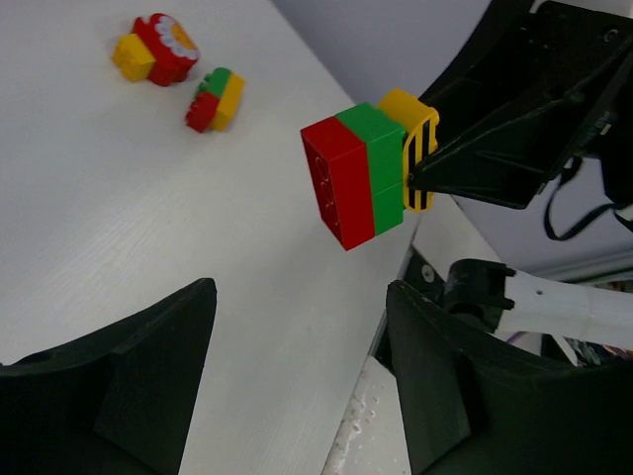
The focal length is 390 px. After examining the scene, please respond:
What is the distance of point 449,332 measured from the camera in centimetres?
9.2

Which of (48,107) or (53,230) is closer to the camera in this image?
(53,230)

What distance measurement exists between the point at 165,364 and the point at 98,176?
0.308m

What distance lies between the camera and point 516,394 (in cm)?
5.2

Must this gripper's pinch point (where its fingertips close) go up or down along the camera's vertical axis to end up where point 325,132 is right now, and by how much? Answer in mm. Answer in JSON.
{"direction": "up", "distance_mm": 68}

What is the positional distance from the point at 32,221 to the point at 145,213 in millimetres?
90

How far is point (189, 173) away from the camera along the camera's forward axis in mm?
410

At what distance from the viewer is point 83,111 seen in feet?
1.176

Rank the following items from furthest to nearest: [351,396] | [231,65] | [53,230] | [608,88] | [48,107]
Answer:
[231,65] → [351,396] → [48,107] → [53,230] → [608,88]

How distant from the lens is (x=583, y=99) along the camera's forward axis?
0.622 feet

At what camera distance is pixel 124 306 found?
33.2 cm

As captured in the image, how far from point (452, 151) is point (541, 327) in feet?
1.120

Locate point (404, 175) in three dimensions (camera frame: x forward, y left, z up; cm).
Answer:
(19.2, -4.5, 3.4)

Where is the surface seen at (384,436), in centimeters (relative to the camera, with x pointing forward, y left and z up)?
(47.4, -8.8, -23.8)

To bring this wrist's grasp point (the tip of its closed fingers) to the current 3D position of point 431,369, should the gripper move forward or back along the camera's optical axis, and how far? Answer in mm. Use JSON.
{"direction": "back", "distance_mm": 59}

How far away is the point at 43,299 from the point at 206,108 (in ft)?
0.784

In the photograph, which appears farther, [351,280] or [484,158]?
[351,280]

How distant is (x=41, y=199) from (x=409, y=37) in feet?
1.766

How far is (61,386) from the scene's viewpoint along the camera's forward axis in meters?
0.060

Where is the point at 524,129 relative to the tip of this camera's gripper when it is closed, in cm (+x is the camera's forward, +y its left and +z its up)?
(4.8, -11.5, 7.6)

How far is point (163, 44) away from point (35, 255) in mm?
246

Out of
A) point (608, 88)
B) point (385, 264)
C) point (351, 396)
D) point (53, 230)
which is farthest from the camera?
point (385, 264)

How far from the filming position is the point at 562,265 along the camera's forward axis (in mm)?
759

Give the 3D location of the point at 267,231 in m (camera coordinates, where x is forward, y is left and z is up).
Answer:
(0.453, 0.053, 0.015)

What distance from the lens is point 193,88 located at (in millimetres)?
445

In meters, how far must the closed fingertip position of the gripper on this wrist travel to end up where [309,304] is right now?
0.315

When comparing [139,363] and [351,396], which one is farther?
[351,396]
